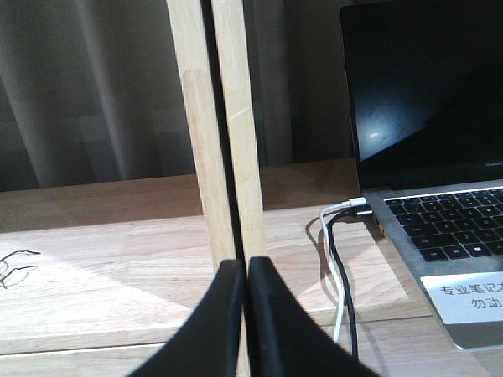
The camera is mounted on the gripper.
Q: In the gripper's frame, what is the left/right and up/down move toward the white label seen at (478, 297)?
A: 176 millimeters right and 122 millimeters down
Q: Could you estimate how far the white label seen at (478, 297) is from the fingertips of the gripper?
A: Approximately 264 millimeters
